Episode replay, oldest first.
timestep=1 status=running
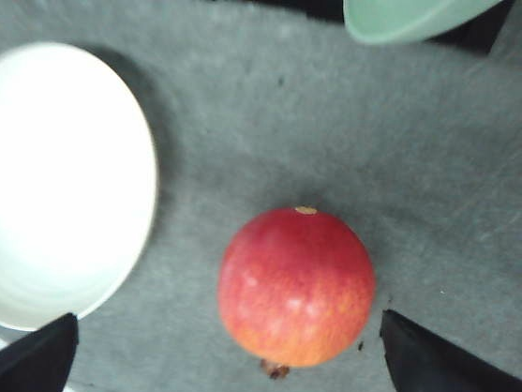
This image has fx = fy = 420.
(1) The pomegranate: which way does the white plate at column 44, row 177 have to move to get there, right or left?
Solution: Right
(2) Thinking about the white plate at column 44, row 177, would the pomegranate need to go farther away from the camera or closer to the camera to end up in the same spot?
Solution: Farther
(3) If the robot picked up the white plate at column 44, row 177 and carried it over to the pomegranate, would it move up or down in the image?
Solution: Down
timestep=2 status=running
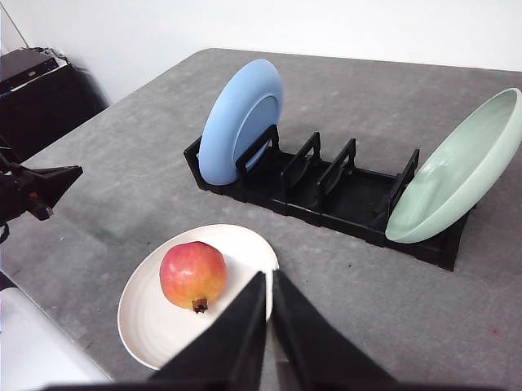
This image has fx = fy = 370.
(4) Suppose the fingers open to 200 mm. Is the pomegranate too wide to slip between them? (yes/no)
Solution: No
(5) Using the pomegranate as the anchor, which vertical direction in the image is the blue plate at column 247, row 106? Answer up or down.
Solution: Up
